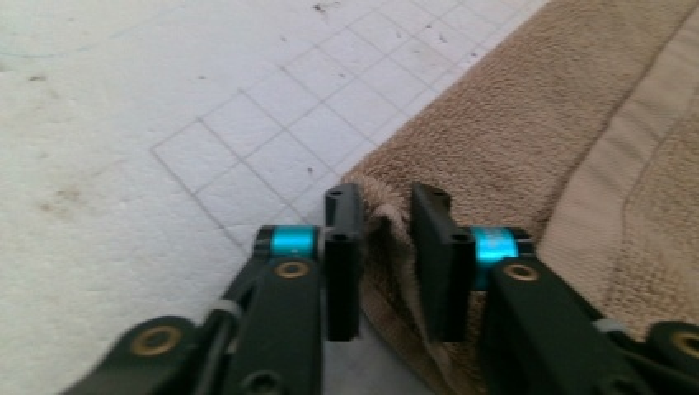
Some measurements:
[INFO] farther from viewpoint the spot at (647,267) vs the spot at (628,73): the spot at (628,73)
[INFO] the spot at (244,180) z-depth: 12 cm
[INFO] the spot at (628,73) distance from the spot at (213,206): 21 cm
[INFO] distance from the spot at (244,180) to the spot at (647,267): 13 cm
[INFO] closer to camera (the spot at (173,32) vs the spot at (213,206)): the spot at (213,206)
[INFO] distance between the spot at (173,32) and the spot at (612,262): 18 cm
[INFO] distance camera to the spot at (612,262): 11 cm
